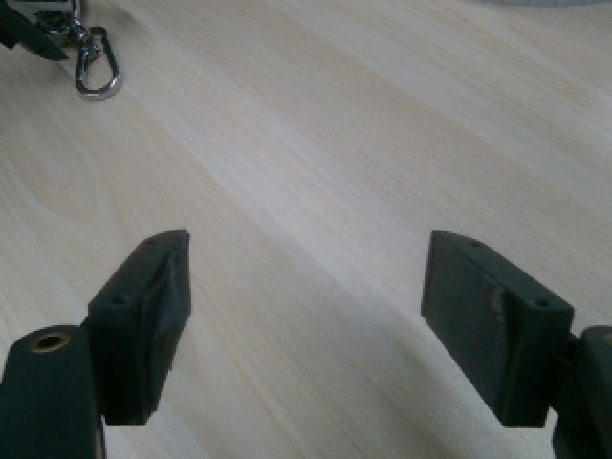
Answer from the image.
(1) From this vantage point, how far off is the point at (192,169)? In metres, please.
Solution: Roughly 0.164 metres
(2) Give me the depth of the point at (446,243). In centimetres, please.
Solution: Roughly 9.2 centimetres
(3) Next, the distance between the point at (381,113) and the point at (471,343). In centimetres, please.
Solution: Roughly 10.7 centimetres
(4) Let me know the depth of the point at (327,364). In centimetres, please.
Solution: Roughly 12.8 centimetres
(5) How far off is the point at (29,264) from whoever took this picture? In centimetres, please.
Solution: Roughly 15.2 centimetres
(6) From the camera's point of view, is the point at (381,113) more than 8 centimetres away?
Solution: Yes
